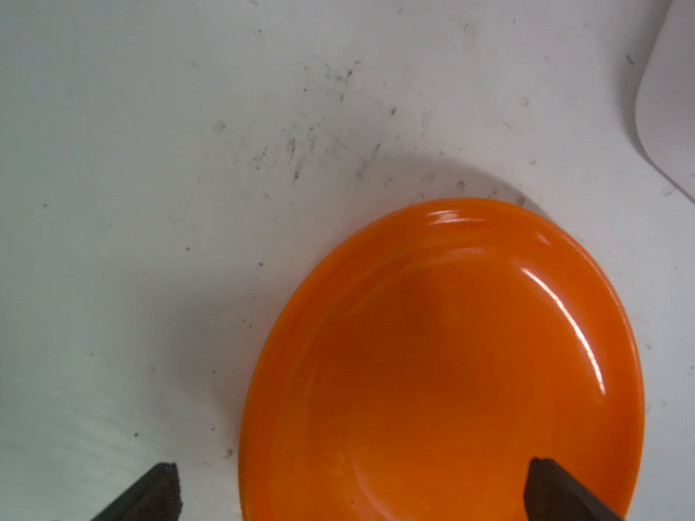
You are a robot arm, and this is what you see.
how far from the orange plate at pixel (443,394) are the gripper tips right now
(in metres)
approx. 0.051 metres
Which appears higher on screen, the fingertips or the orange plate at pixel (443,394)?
the orange plate at pixel (443,394)
